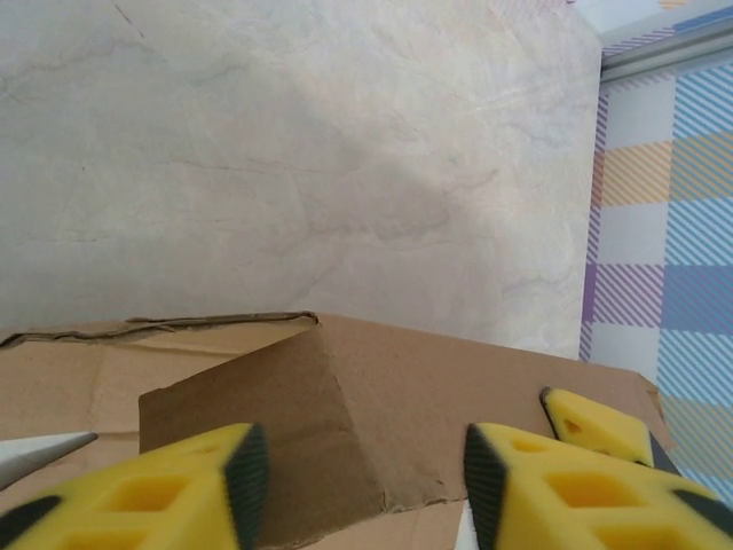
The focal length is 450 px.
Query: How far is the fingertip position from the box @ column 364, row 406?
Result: 1.2 centimeters.
